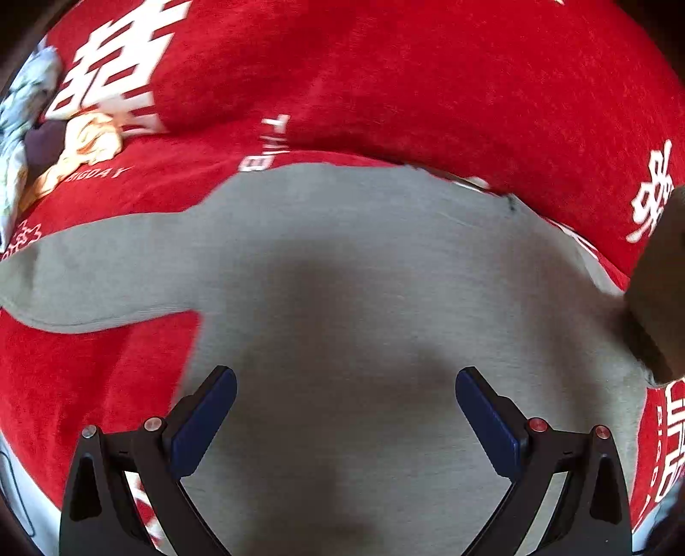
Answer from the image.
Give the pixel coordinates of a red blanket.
428,86
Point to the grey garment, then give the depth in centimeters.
364,278, 17 cm
